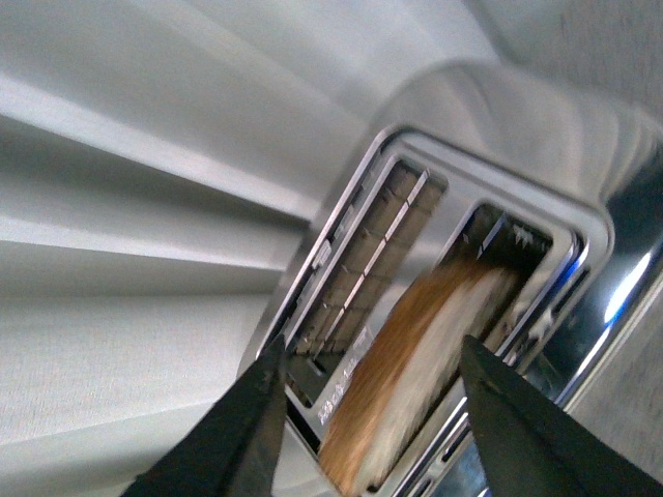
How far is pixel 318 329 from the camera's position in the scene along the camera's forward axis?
0.241 m

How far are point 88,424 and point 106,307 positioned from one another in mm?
85

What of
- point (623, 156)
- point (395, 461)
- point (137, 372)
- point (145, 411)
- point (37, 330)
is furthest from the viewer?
point (145, 411)

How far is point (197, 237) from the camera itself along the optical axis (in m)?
0.270

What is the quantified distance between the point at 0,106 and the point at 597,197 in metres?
0.248

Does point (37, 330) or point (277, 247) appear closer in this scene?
point (37, 330)

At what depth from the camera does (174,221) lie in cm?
26.2

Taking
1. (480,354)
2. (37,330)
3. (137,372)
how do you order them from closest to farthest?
(480,354) < (37,330) < (137,372)

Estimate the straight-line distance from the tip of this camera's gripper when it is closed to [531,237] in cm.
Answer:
9.8

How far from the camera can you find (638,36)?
0.311 m

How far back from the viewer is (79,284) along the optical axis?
25.2cm

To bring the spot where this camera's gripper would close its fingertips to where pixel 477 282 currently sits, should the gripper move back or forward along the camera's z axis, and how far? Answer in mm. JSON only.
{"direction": "forward", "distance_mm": 71}

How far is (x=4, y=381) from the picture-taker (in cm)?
21.8

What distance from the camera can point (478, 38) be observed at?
366 millimetres

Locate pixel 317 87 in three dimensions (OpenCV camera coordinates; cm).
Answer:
(-1.1, -13.1, 32.4)

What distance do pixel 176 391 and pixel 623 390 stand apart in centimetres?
31.5

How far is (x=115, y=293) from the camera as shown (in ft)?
0.880

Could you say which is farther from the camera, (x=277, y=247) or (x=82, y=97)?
(x=277, y=247)

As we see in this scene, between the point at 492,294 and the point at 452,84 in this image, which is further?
the point at 452,84

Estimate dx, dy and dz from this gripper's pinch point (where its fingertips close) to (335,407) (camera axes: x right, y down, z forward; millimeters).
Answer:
(-6, 56, 109)

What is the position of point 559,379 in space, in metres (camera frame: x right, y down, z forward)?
(0.082, 0.045, 0.147)

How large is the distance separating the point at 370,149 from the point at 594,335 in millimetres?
135

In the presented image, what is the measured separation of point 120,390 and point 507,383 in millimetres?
263

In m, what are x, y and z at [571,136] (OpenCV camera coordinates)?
(0.093, -0.046, 0.159)

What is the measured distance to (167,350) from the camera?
28.2 cm

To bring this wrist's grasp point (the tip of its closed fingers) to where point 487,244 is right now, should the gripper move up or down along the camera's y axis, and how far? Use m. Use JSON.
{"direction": "up", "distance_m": 0.026}

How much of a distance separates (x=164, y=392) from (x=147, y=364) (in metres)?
0.034
